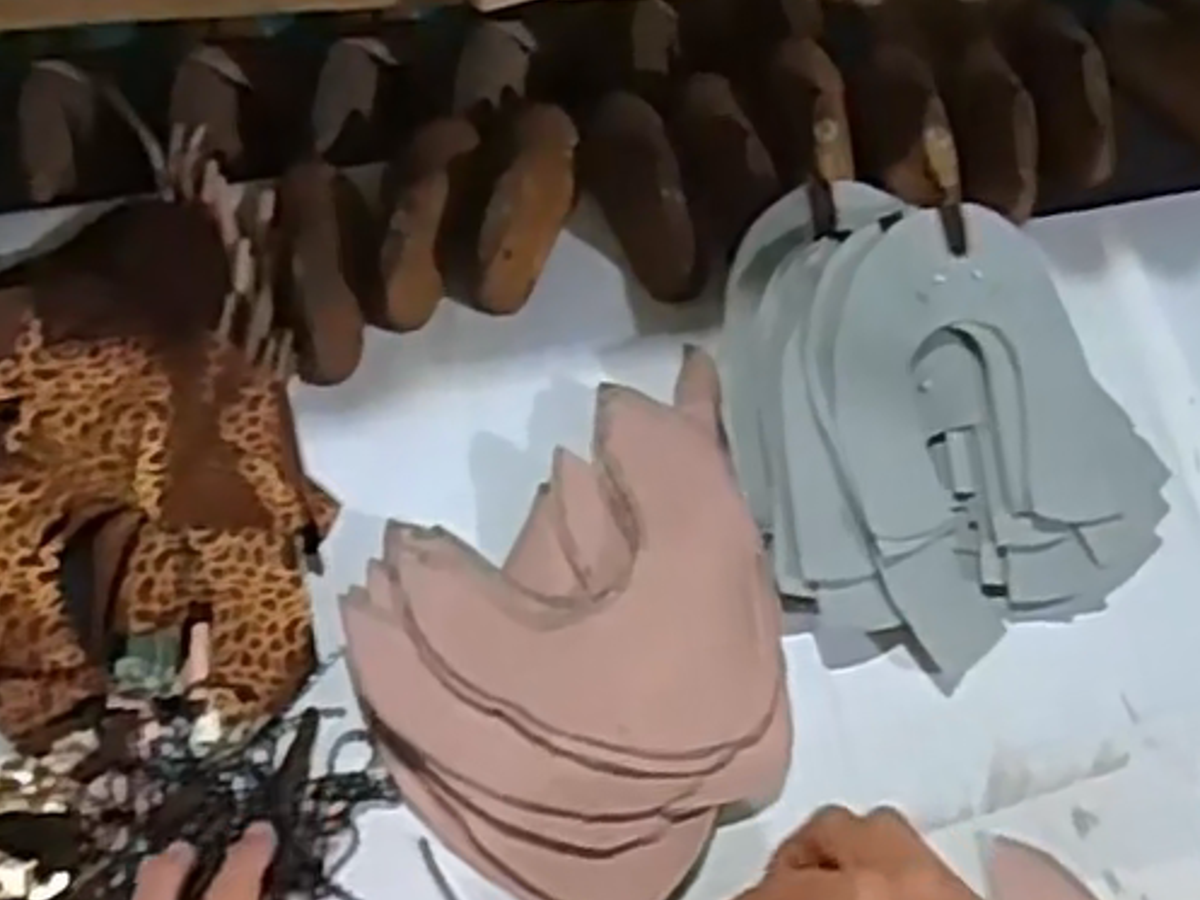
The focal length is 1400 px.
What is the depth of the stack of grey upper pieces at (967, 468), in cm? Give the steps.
Opposite edges: (804, 186), (1054, 619)
Actual size ≈ 25.4 cm
Size in pixels = √((1054 − 804)² + (619 − 186)²) = 500 px
Distance = focal length × actual size ÷ size in pixels = 1400 × 25.4 ÷ 500 = 71.1 cm
